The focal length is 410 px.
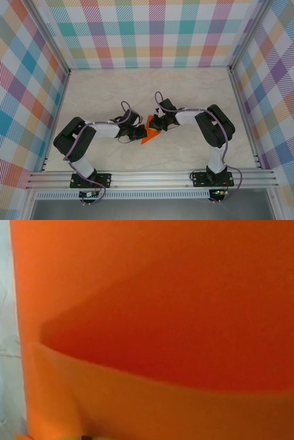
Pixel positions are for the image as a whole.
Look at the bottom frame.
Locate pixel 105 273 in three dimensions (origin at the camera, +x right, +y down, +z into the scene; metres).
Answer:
(-0.007, -0.010, 0.068)

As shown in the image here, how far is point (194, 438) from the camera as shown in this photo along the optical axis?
0.07 m

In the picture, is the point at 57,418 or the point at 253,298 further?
the point at 57,418

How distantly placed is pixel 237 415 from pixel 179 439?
0.046 ft

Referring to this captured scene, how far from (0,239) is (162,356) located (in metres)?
0.04

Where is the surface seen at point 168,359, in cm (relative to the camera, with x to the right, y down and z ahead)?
(0.3, 0.5, 6.9)

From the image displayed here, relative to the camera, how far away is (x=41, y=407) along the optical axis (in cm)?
10.2

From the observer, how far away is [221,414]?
0.07 meters

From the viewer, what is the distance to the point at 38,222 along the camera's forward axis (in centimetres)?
7.3

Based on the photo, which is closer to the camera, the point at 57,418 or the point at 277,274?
the point at 277,274

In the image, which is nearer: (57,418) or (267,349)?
(267,349)

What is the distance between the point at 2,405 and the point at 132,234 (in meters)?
0.08

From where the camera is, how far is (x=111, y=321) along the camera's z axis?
0.07 meters

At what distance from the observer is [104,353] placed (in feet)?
0.26

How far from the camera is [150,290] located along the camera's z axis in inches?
2.53

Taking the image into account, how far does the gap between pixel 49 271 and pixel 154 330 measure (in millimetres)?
25

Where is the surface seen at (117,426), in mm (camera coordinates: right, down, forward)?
(-6, 20, 84)

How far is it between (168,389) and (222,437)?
11 millimetres

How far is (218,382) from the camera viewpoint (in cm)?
6.5

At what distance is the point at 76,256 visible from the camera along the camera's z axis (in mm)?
70
